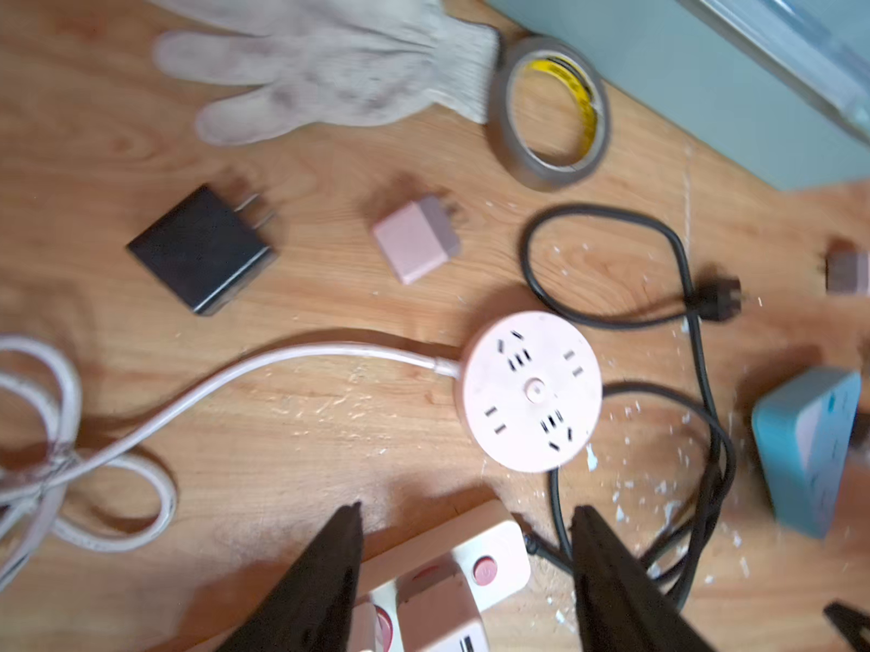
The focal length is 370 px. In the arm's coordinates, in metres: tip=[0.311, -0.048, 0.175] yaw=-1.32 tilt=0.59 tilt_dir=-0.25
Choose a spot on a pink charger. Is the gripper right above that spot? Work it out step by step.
Pink charger: at (417, 238)
Where the gripper would land: (388, 406)
Error right in the image: about 0.015 m
Error up in the image: about 0.102 m
Image right, in the arm's axes = (cos(yaw), sin(yaw)) = (cos(-1.32), sin(-1.32)) = (0.248, -0.969)
Image up, in the arm's axes = (-sin(yaw), cos(yaw)) = (0.969, 0.248)
Move = error right * image right + error up * image up = 0.015 * (0.248, -0.969) + 0.102 * (0.969, 0.248) = (0.103, 0.011) m
Goal = tip + move = (0.311, -0.048) + (0.103, 0.011) = (0.414, -0.037) m
Length of the move = sqrt(0.103^2 + 0.011^2) = 0.104 m
Lined up (within 0.02 m)? 0.104 >= 0.02, so no
